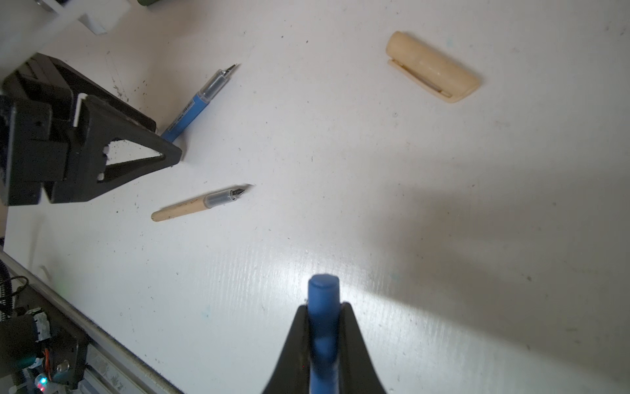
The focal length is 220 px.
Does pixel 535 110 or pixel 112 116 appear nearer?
pixel 535 110

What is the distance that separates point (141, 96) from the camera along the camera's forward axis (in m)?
0.25

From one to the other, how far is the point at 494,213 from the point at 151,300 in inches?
12.39

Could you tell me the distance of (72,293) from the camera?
29.9 cm

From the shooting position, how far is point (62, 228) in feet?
1.04

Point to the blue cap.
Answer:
[323, 296]

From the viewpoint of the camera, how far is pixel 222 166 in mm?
200

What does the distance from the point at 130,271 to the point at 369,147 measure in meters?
0.29

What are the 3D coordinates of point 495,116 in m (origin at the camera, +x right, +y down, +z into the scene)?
(0.097, -0.039, 0.123)

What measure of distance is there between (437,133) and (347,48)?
0.09 metres

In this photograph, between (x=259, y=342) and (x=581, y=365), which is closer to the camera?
(x=581, y=365)

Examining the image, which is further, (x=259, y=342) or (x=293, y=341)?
(x=259, y=342)

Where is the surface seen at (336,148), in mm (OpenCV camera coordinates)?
(10, -29, 159)

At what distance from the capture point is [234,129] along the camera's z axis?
7.74 inches

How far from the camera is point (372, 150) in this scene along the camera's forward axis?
0.15m

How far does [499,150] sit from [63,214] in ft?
1.68

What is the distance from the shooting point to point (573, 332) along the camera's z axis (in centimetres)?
10.8

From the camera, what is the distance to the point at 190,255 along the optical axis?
213 millimetres
